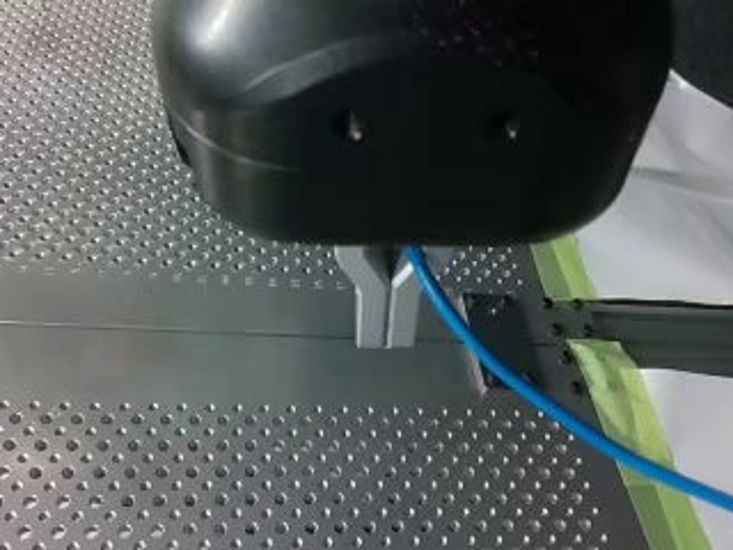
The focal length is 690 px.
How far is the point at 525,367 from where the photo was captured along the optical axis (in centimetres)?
58.7

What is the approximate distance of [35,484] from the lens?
439mm

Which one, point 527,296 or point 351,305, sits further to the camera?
point 527,296

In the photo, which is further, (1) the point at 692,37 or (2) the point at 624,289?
(1) the point at 692,37

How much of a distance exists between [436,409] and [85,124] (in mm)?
435

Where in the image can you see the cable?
[532,397]

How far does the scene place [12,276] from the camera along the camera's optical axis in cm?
54.1

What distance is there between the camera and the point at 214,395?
509 mm

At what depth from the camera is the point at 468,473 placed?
1.698 feet

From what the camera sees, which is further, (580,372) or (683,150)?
(683,150)

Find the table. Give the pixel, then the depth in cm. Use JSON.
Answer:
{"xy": [74, 459], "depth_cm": 45.5}

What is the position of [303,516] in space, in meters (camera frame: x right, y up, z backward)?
(-0.042, -0.163, -0.463)

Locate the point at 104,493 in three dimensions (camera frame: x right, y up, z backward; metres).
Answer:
(-0.171, -0.143, -0.445)

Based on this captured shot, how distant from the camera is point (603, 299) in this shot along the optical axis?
26.20 inches

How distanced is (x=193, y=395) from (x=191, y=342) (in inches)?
1.87

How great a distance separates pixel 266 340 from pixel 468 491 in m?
0.192

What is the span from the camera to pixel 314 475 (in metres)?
0.485

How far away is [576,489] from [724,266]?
1.117 ft

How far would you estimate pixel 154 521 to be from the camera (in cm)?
44.0
